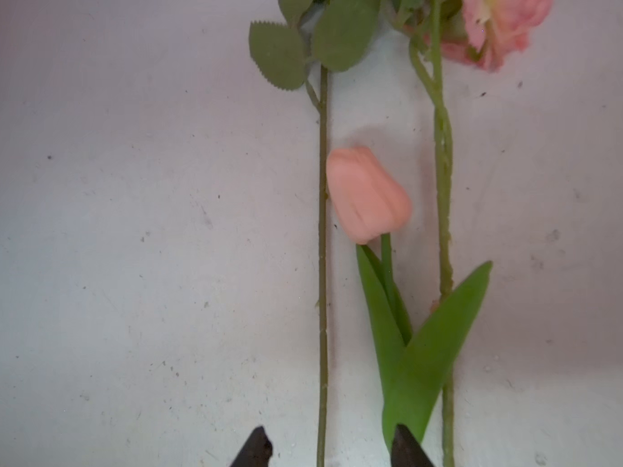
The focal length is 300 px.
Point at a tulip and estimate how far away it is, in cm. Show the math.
Position in the image: (365, 195)
Endpoints: (346, 147), (384, 233)
Size in the image = √((384 − 346)² + (233 − 147)²) = 94 px
Actual size ≈ 4.3 cm
Depth = focal length × actual size / size in the image = 300 × 4.3 / 94 = 13.7 cm
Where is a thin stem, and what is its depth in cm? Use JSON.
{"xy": [322, 281], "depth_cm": 17.3}
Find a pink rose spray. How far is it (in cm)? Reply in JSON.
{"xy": [504, 32], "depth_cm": 14.4}
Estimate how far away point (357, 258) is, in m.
0.17
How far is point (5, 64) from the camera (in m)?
0.25
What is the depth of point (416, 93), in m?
0.17
